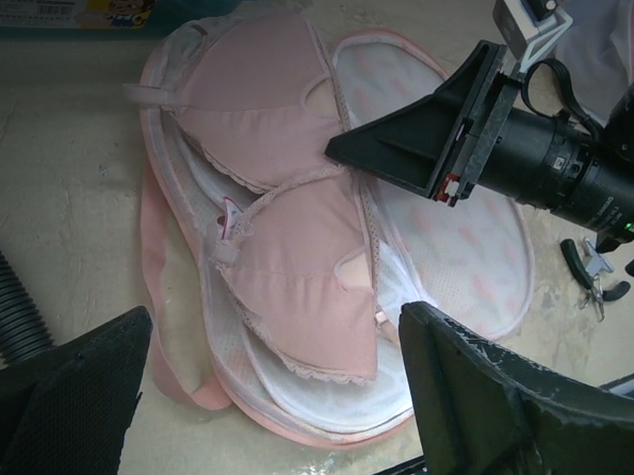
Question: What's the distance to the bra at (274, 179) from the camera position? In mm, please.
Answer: 304 mm.

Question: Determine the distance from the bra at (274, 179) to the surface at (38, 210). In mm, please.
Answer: 143 mm.

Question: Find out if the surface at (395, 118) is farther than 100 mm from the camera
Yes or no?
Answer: Yes.

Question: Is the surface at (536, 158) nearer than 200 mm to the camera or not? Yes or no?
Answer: No.

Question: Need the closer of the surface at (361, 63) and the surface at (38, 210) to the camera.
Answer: The surface at (38, 210).

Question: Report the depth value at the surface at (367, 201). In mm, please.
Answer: 335 mm.

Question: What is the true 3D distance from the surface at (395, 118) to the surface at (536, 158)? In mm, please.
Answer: 90 mm.

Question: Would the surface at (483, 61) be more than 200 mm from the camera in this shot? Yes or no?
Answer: Yes.

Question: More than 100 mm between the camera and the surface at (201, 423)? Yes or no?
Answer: Yes.

